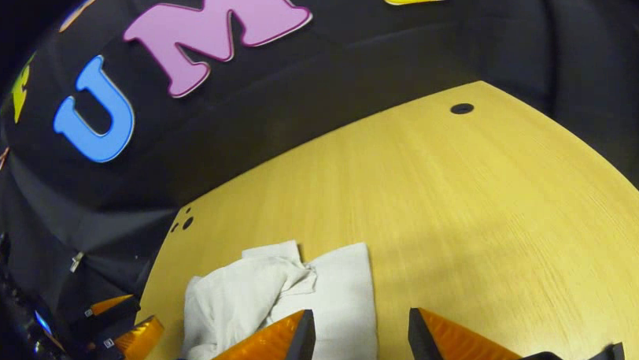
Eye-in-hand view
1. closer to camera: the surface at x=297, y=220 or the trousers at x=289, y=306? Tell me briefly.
The trousers at x=289, y=306, I think.
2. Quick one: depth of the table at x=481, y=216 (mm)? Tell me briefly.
271 mm, roughly.
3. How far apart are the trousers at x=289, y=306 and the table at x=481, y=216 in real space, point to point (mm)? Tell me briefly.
Around 282 mm, point to point.
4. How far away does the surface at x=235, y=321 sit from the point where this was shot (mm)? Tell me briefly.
279 mm from the camera.
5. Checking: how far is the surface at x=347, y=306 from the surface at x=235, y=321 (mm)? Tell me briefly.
Around 159 mm.
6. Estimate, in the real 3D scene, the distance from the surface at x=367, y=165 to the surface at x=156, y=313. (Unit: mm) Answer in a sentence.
It comes to 710 mm.
